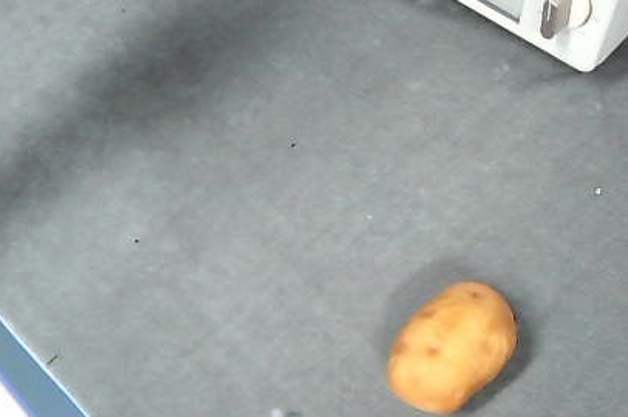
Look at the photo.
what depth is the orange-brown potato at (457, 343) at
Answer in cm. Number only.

41.7

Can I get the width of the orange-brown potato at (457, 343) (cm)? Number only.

5.9

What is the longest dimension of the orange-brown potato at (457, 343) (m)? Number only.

0.091

